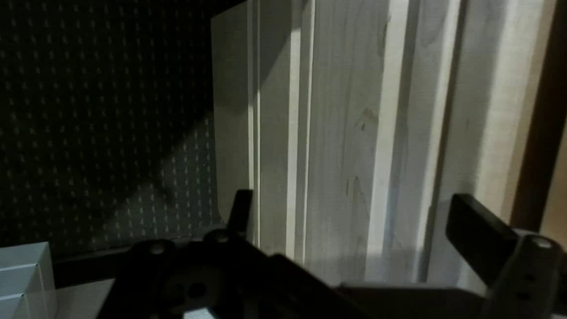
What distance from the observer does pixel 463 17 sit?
0.506 ft

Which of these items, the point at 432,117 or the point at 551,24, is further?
the point at 432,117

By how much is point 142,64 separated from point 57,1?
18.0cm

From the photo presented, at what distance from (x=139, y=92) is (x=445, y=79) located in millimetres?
730

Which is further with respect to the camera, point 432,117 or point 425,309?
point 432,117

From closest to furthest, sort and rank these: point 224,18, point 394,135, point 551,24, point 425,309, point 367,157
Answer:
point 425,309 < point 551,24 < point 394,135 < point 367,157 < point 224,18

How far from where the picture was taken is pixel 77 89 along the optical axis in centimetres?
73.8

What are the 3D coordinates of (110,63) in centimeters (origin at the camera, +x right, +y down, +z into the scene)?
(-35.4, -19.6, 74.6)

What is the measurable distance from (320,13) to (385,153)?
13.8cm

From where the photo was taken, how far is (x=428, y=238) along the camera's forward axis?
0.18 m

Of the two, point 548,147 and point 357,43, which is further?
point 357,43

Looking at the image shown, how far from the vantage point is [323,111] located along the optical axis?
293mm

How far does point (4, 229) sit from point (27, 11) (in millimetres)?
437

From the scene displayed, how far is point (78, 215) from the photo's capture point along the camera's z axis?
79.8cm

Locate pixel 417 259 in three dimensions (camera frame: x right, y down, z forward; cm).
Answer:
(7.2, 5.4, 19.2)

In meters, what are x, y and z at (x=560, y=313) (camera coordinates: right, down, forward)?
(0.088, 0.049, 0.113)

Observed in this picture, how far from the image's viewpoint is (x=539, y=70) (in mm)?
145

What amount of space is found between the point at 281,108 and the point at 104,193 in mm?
588

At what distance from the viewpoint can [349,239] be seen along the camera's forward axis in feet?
0.87

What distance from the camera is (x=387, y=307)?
3.46 inches

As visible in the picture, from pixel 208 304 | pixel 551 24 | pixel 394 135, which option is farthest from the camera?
pixel 394 135

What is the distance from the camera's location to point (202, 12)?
2.549ft

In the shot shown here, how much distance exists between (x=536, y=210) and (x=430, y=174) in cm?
4.6
